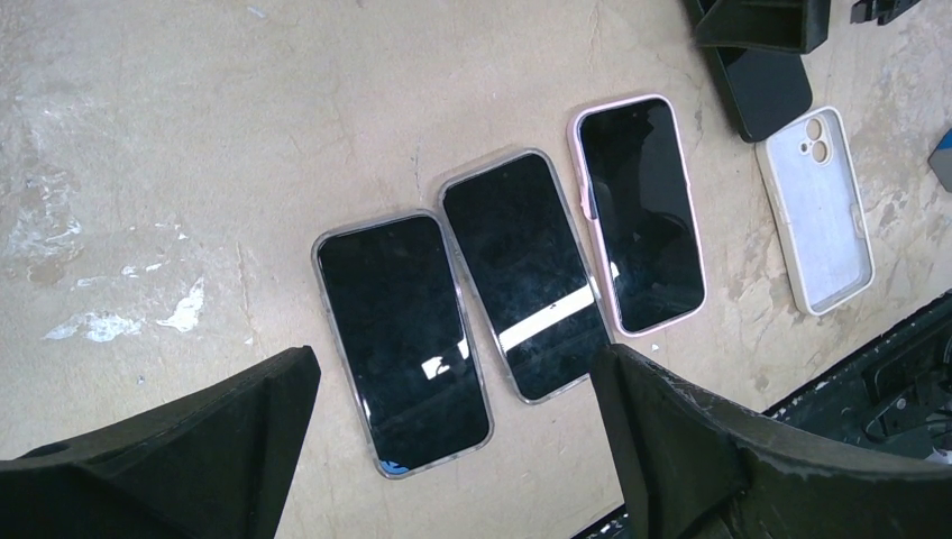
The remaining forward travel before the fingers are even with the white case at pixel x=816, y=208 is 20.8 centimeters.
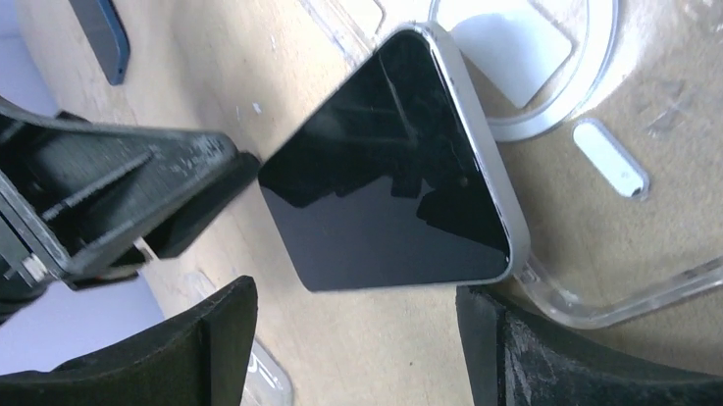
The remaining forward travel before the fingers are even with the phone at pixel x=389, y=186 is 1.7 centimeters.
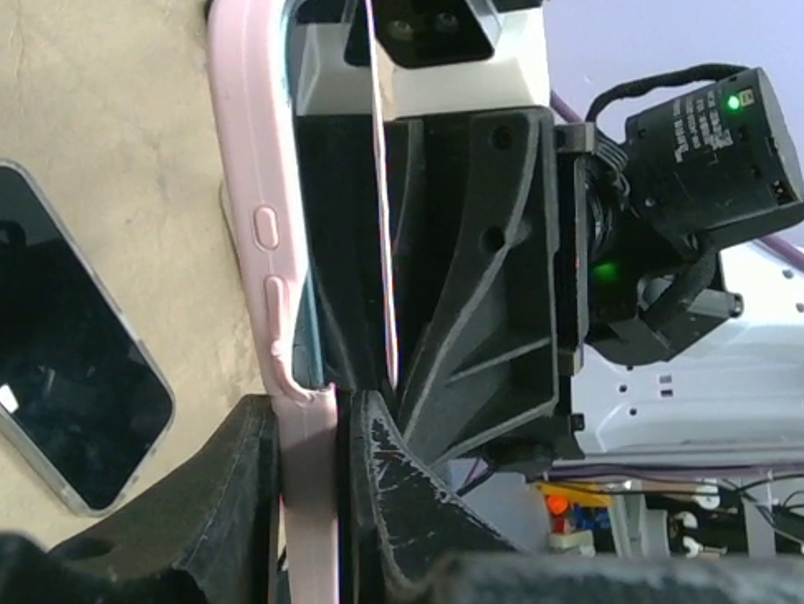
The remaining forward travel before the fingers are even with the pink case at pixel x=245, y=131 is 0.9 centimeters.
